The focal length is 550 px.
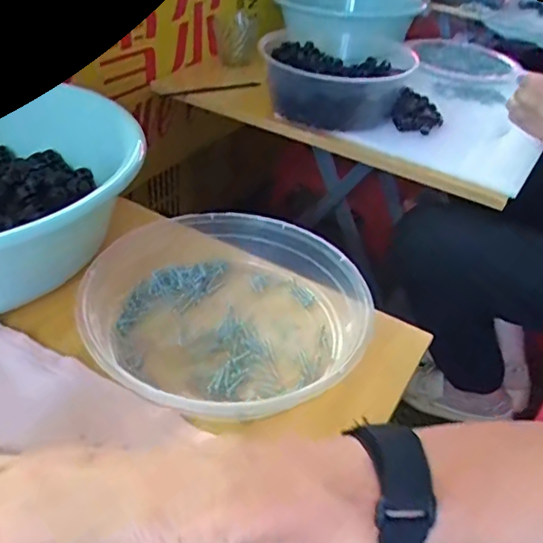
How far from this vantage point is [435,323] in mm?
1030

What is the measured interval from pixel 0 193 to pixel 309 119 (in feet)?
1.538

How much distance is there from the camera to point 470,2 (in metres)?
1.241

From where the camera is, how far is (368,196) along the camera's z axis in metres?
1.014

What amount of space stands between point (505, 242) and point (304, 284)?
47.4 cm

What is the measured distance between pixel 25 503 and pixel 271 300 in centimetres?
25.4

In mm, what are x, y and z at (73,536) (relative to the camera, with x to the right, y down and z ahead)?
(-80, 107, 222)

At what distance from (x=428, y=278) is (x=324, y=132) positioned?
350 millimetres

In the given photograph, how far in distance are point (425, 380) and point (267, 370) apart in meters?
0.706

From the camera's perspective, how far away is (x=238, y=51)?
96.5 cm

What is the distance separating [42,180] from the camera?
479 millimetres

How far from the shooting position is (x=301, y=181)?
124.9 centimetres

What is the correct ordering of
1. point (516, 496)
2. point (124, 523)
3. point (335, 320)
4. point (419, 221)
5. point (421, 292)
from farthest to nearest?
point (421, 292)
point (419, 221)
point (335, 320)
point (516, 496)
point (124, 523)

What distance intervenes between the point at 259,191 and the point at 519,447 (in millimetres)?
1062

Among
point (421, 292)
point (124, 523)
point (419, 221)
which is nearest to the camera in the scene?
point (124, 523)

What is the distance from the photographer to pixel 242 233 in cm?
47.5

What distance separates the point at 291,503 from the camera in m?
0.237

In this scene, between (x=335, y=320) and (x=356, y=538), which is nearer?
(x=356, y=538)

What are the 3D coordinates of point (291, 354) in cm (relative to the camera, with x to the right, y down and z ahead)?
(1.4, 6.1, 40.4)

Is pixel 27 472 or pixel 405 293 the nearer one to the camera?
pixel 27 472

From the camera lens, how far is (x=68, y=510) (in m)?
0.225

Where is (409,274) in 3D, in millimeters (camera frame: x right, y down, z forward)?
(255, 6, 1023)

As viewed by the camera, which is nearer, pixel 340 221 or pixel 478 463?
pixel 478 463
